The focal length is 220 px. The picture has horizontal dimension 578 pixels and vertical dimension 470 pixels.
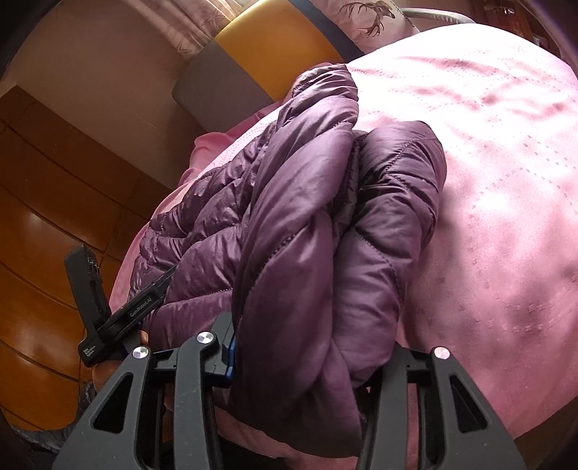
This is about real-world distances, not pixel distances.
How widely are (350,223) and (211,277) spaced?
126 mm

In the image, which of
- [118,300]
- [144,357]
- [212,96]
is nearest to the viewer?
[144,357]

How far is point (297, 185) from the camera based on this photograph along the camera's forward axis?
0.079 meters

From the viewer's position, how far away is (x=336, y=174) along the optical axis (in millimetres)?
78

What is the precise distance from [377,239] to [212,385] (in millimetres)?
84

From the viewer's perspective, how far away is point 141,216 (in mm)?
1367

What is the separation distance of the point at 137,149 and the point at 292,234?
1.819 metres

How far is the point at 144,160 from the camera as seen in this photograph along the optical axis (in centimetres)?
138.2

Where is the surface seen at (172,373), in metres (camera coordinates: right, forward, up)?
(-0.044, 0.065, -0.050)

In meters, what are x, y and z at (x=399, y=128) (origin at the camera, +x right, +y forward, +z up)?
(0.059, 0.097, 0.060)

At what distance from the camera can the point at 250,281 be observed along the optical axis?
76 mm

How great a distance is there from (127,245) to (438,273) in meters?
1.630

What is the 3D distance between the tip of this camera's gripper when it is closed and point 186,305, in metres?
0.097

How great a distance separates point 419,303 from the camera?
11.4cm

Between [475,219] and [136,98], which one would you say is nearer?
[475,219]

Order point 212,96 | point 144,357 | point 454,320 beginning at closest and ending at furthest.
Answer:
point 144,357
point 454,320
point 212,96

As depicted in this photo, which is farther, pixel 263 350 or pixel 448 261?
pixel 448 261

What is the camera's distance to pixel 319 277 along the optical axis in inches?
2.67

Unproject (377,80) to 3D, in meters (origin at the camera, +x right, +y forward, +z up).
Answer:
(0.132, 0.245, 0.238)

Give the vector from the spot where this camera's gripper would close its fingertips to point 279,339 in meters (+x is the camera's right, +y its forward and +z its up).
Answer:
(-0.004, -0.063, 0.006)

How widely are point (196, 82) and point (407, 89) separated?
1064 millimetres

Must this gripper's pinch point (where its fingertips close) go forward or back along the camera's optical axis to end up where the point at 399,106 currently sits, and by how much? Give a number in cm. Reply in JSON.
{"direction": "forward", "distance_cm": 7.1}

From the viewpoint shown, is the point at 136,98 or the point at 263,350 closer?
the point at 263,350

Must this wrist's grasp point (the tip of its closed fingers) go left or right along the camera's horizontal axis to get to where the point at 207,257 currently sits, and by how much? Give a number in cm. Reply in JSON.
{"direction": "left", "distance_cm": 7.0}

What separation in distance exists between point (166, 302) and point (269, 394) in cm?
16.9

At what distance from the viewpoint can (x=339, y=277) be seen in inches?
3.10

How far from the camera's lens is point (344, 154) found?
0.270ft
